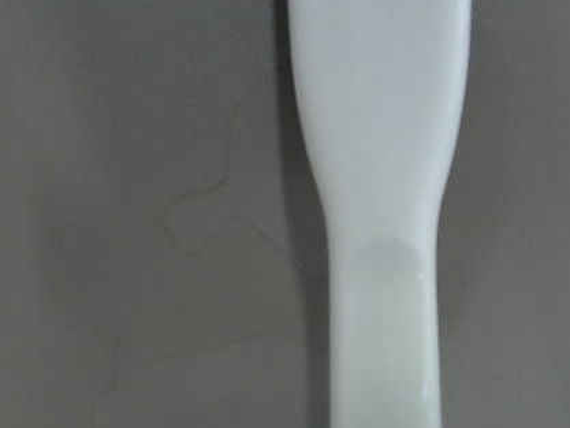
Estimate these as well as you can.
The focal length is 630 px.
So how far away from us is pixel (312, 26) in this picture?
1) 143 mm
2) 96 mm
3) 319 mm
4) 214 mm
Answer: 1)
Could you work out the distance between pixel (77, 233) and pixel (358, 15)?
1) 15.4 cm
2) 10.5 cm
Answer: 2)
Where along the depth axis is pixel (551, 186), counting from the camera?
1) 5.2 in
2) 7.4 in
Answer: 2)
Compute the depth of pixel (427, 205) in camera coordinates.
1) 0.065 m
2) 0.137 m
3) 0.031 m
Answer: 2)
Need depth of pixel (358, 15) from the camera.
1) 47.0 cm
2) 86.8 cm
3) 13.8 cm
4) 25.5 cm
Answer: 3)
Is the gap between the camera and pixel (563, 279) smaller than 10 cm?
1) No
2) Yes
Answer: 1)
